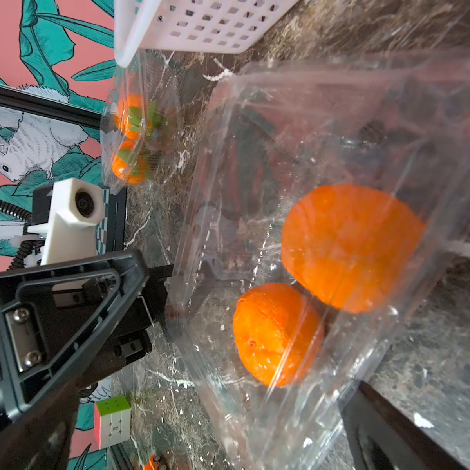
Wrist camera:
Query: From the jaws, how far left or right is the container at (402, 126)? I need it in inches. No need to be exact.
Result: 4 in to the right.
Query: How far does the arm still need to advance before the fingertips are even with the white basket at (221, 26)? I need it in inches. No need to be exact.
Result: Roughly 7 in.
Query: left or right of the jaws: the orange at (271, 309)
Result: Right.
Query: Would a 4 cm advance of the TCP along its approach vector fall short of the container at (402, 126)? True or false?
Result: True.
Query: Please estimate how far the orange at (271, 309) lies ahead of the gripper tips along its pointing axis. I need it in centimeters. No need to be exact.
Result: Roughly 6 cm.
